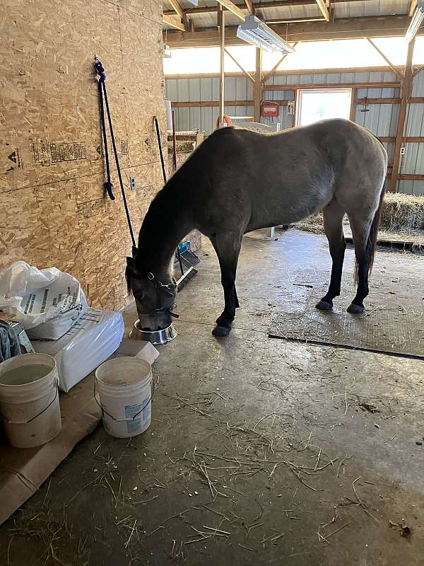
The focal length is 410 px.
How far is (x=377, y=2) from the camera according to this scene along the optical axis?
8344mm

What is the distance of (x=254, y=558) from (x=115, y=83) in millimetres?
3455

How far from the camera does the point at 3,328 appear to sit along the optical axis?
2035 millimetres

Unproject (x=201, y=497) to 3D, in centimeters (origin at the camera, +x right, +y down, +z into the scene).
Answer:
(-5, 98, 187)

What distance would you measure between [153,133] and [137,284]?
1.86 m

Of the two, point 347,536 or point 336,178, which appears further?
point 336,178

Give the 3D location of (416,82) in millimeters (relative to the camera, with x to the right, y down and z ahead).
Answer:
(4657, -4560, 9328)

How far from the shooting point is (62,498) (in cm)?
187

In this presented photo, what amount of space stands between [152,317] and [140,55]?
2443 mm

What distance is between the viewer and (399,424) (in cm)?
234

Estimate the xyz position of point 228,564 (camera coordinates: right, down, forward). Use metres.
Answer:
(0.06, 1.08, 1.57)

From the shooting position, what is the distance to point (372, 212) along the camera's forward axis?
3.73 metres

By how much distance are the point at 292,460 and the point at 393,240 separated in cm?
483

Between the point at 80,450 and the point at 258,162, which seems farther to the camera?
the point at 258,162

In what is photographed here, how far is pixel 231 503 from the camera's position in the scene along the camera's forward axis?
184cm

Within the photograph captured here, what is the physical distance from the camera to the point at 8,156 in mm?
2426

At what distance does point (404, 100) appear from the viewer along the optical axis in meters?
9.44

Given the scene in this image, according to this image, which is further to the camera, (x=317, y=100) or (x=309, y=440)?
(x=317, y=100)

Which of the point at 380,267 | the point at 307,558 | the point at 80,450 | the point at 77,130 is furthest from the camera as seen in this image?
the point at 380,267

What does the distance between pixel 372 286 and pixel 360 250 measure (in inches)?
30.4

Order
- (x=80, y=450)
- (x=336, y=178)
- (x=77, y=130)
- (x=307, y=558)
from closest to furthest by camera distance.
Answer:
(x=307, y=558)
(x=80, y=450)
(x=77, y=130)
(x=336, y=178)

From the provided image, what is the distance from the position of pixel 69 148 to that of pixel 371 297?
306cm

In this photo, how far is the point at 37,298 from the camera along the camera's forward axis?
7.79ft
